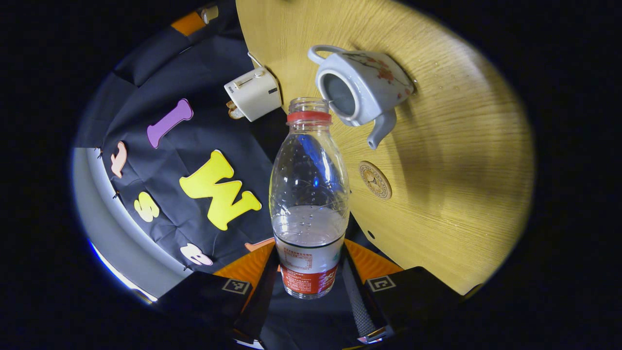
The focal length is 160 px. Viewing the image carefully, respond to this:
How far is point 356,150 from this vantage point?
304 mm

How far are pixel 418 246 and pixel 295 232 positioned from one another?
34.6 cm

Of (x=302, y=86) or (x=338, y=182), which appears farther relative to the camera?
(x=302, y=86)

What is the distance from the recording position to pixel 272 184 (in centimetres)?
10.4

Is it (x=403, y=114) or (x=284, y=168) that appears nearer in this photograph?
(x=284, y=168)

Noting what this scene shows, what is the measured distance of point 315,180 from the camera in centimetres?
9.3

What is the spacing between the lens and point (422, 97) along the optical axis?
0.10 meters

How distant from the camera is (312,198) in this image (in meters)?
0.09

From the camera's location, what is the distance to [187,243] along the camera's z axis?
2.153 feet

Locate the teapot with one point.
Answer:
(362, 92)

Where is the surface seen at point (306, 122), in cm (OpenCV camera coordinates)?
(-0.2, -4.1, 9.4)

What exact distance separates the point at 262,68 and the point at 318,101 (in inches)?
18.20

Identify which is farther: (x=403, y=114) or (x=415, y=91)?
(x=403, y=114)

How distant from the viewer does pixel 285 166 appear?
9.6 cm

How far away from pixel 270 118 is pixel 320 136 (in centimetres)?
58.5

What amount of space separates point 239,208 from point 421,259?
708mm

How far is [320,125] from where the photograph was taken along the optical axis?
0.321 ft

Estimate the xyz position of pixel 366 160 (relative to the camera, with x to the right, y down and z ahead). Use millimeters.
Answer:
(111, -41, 289)

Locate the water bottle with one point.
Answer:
(309, 204)
